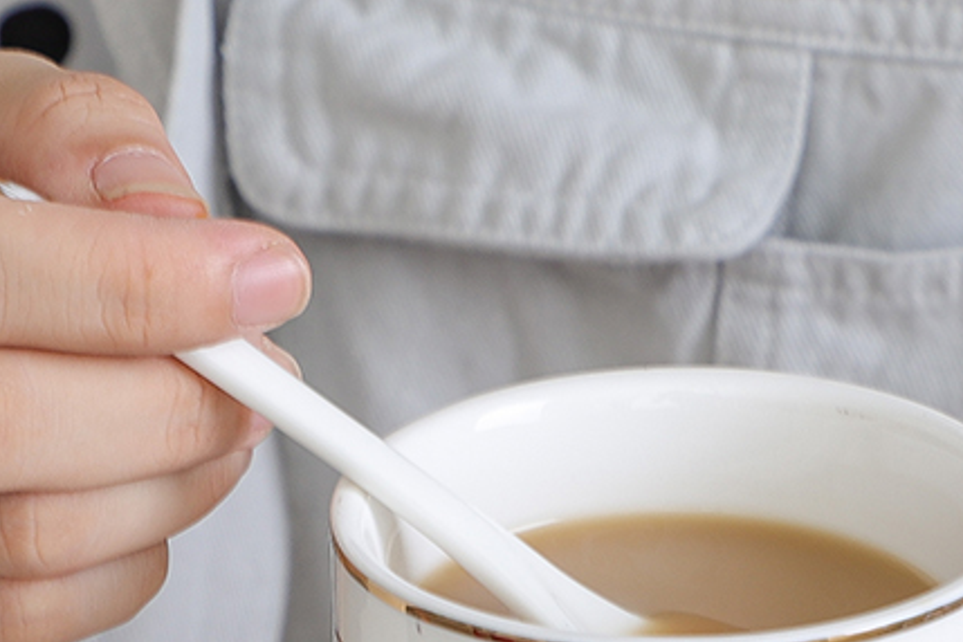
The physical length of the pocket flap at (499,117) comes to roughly 0.097 m.
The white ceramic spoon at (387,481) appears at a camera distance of 0.304 m.
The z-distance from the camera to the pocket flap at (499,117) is 0.428 m.
